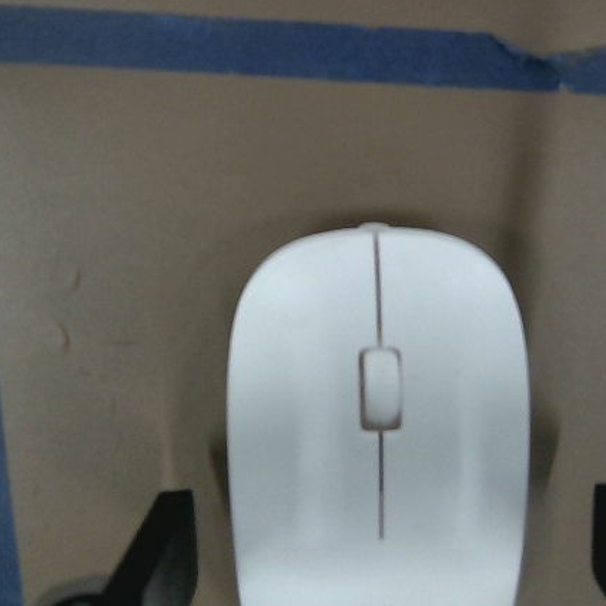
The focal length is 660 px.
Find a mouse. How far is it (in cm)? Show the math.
Location: (377, 367)
Opposite edges: (227, 414), (528, 414)
Size in the image = 528 - 227 = 301 px
True size: about 5.7 cm
Distance from the camera = focal length * true size / size in the image = 660 * 5.7 / 301 = 12.5 cm
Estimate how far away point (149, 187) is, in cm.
13.0
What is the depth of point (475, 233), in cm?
13.5
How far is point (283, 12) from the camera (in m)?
0.120
